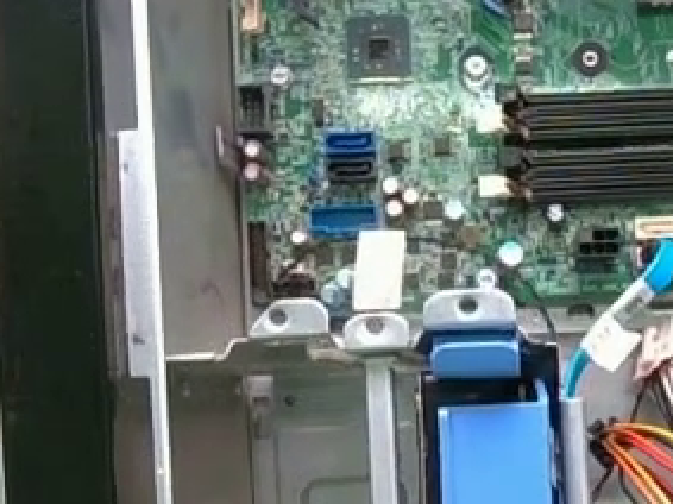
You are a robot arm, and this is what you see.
The point at [424, 48] further away than the point at [143, 41]?
Yes.

Range to the disk at [495, 467], in cm? Round it. Leave out the unit.
18

Find the depth of the point at [296, 305]. Measure in cm. Round it. Leave out the unit.
19

depth from camera for the point at [70, 417]
Measure in cm. Round it. Leave out the unit.
17

How far away does the point at [72, 141] sit from the point where this was shot, in cm? Round it. Leave out the unit.
18

